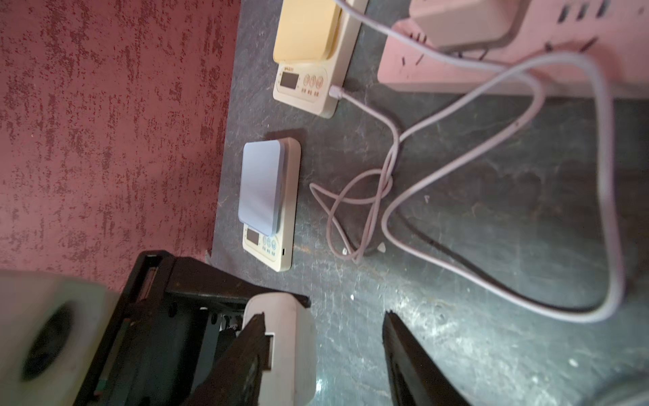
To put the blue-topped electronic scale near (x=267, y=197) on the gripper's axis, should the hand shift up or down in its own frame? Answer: Down.
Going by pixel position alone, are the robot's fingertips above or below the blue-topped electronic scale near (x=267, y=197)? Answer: Below.
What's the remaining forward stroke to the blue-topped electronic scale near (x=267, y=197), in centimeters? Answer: 22.2 centimeters.
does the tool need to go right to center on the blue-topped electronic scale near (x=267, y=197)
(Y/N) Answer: N.
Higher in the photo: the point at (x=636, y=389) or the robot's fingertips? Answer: The robot's fingertips.
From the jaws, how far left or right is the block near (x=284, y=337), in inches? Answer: 0.6 inches left.
